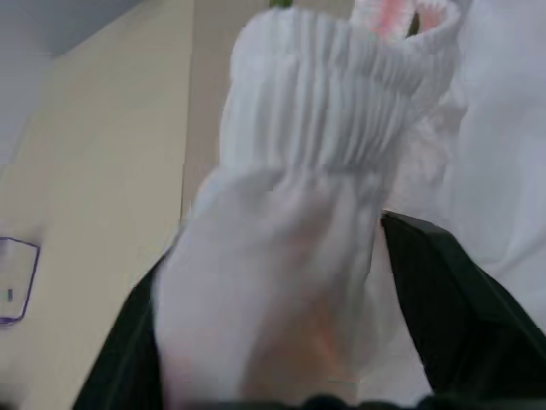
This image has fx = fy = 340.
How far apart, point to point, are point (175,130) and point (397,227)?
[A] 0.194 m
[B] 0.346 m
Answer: [B]
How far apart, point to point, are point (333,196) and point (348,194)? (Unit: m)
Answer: 0.005 m
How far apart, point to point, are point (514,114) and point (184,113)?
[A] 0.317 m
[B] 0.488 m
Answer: [A]
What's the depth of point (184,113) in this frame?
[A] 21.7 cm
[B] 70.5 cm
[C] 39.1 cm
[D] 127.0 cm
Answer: [C]
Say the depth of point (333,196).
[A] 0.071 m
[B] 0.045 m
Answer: [A]
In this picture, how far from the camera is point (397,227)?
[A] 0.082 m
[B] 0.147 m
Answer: [A]
